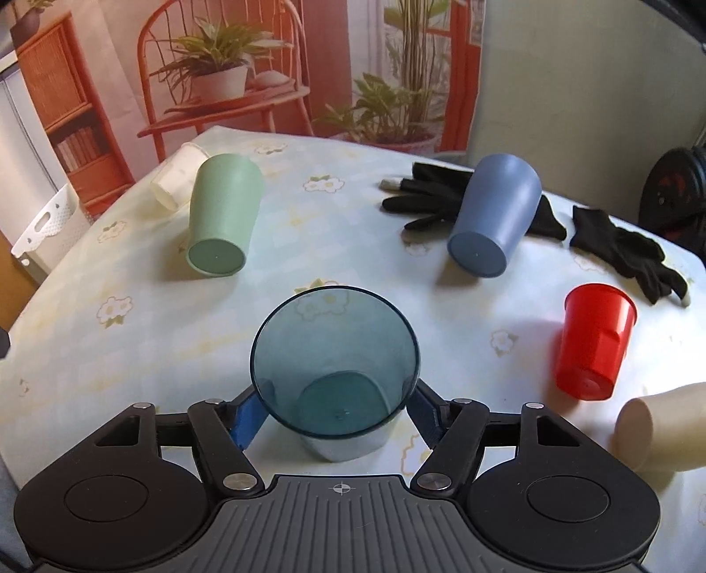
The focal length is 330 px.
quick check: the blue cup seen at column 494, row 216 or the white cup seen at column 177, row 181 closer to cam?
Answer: That's the blue cup.
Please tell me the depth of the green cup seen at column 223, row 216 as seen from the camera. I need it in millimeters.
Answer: Maybe 241 millimeters.
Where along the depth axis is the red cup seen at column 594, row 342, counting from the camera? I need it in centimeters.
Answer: Its depth is about 16.1 centimeters.
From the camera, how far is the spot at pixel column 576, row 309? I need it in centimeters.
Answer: The camera is 18.5 centimeters from the spot at pixel column 576, row 309.
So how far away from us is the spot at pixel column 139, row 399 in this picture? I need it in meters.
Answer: Approximately 0.205 meters.
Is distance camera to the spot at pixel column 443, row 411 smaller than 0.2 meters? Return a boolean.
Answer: True
